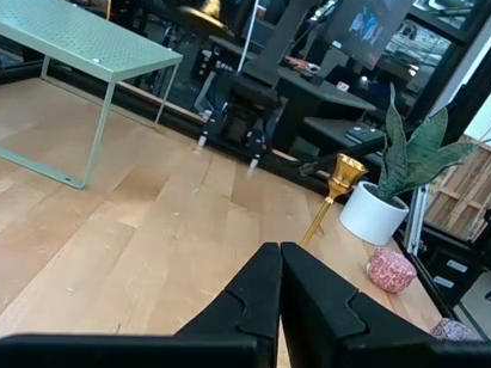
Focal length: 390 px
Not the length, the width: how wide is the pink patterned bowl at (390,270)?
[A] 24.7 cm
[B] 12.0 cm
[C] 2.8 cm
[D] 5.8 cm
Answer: D
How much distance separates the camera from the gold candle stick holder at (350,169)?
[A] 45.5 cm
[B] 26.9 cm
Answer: A
